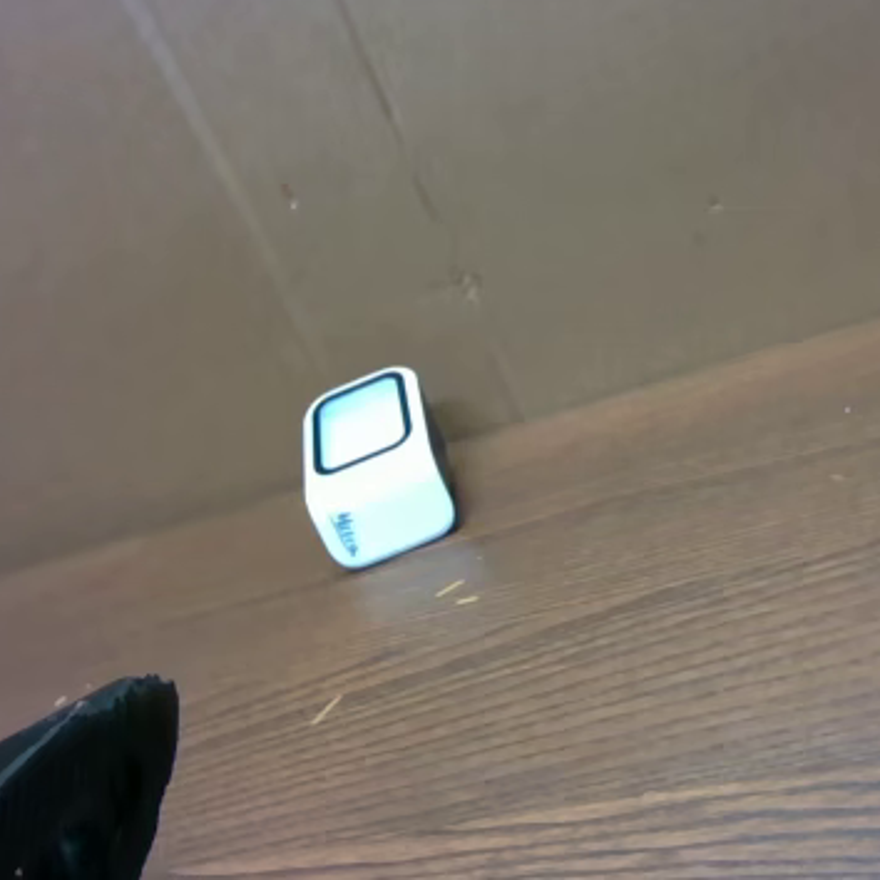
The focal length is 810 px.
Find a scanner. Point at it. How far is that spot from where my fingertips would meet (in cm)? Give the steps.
Where the fingertips would meet: at (555, 725), depth ≈ 9.5 cm
Scanner: at (374, 466), depth ≈ 53.2 cm
Ahead = object depth − fingertip depth = 53.2 − 9.5 = 43.7 cm
Right of the fingertips ≈ -12.0 cm
Down from the fingertips ≈ -1.1 cm
Distance = √(ahead² + right² + down²) = √(43.7² + (-12.0)² + (-1.1)²) = 45.3 cm
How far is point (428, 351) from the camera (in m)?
0.659
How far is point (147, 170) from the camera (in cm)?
61.4
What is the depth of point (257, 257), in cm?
63.8
